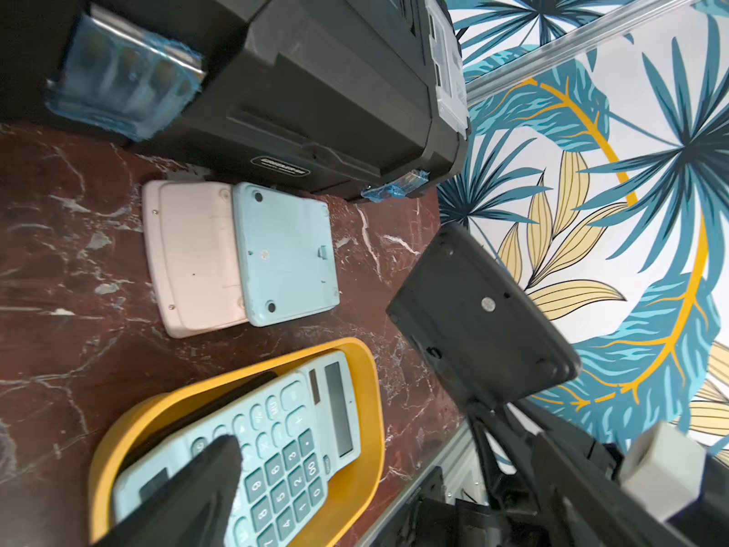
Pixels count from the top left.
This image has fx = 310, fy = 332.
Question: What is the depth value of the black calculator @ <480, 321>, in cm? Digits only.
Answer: 20.4

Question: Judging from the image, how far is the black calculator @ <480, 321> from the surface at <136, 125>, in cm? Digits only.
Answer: 23.7

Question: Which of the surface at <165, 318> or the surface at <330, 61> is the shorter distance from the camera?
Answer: surface at <330, 61>

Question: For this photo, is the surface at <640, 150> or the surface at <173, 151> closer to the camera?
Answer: surface at <173, 151>

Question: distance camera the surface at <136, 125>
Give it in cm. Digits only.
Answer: 18.4

